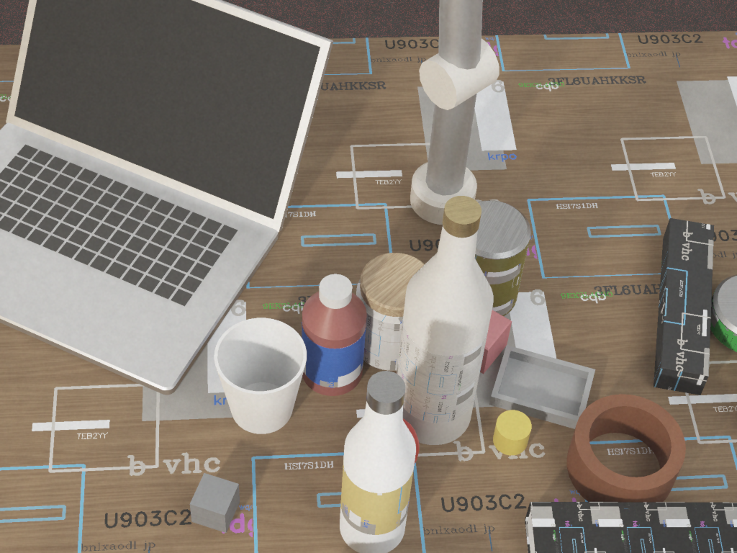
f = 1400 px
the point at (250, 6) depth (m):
3.05
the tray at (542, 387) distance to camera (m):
1.37
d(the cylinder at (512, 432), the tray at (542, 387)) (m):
0.08
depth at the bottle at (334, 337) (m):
1.28
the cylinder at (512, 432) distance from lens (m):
1.31
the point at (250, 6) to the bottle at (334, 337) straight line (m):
1.90
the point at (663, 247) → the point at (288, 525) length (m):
0.51
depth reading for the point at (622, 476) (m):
1.26
